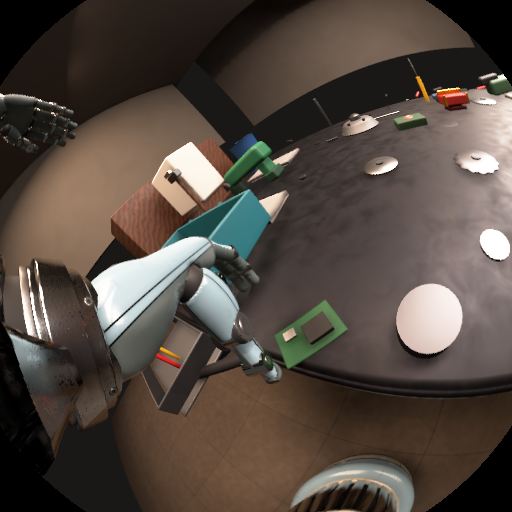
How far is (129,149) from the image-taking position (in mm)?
1484

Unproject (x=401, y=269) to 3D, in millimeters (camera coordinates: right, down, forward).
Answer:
(191, 18, 190)

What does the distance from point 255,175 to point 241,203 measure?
0.785 m

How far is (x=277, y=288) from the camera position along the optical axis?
0.323 metres

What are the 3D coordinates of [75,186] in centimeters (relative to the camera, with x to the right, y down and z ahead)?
(-176.0, -67.8, 109.6)

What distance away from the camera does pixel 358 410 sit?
0.558 metres

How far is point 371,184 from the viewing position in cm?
34.4

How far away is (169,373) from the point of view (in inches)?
14.05

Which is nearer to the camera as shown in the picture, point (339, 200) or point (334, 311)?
point (334, 311)

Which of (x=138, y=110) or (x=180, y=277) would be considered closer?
(x=180, y=277)

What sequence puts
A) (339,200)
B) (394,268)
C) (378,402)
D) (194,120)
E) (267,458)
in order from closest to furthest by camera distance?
(394,268) → (339,200) → (378,402) → (267,458) → (194,120)

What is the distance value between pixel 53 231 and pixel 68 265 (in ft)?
1.201

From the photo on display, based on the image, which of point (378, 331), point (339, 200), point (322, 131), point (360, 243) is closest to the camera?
point (378, 331)

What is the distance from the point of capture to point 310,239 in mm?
358

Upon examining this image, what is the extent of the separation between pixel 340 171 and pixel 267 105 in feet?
11.304

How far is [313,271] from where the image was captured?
296 millimetres

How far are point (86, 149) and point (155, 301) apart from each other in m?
2.338

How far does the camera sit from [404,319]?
0.445 feet

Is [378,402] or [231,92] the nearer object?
[378,402]

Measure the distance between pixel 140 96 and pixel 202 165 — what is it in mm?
2175

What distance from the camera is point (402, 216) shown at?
237 mm

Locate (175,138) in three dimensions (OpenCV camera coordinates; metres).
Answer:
(-1.028, -1.501, 1.880)

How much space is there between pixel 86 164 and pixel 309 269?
2225mm
